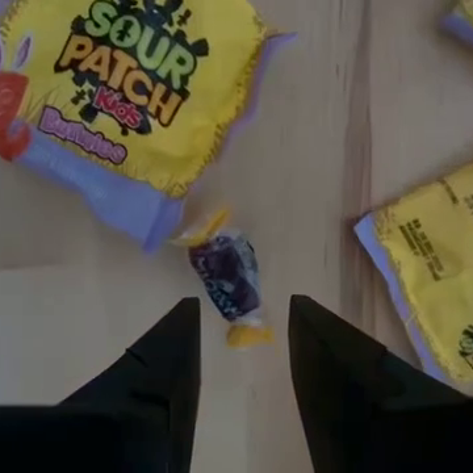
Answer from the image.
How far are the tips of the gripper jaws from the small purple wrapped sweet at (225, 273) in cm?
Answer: 2.7 cm.
